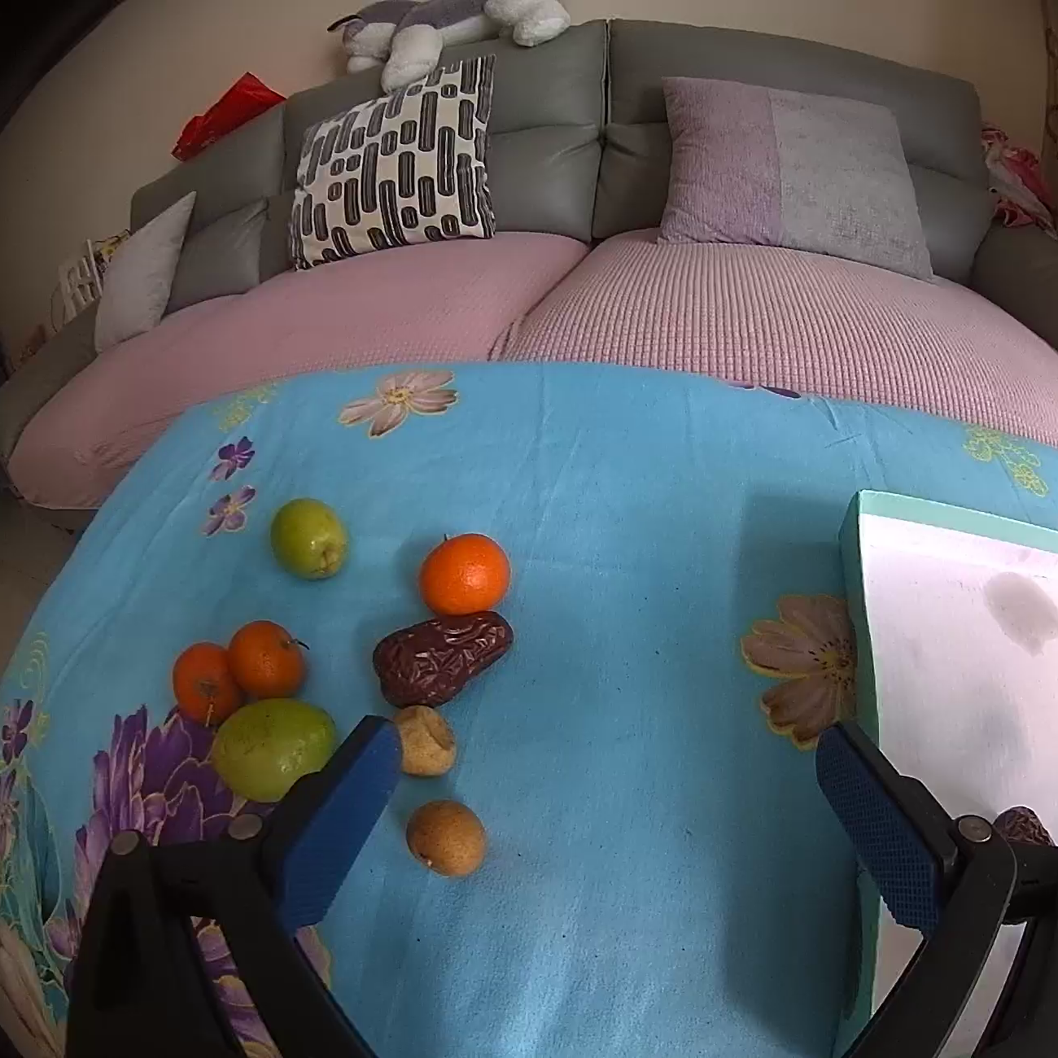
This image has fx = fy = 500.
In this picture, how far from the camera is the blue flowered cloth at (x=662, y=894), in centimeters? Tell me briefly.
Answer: It's 13.2 cm away.
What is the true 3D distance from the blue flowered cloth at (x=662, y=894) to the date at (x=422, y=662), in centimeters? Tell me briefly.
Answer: Estimated: 11.2 cm.
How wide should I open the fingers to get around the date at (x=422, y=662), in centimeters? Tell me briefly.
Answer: Just about 2.9 cm.
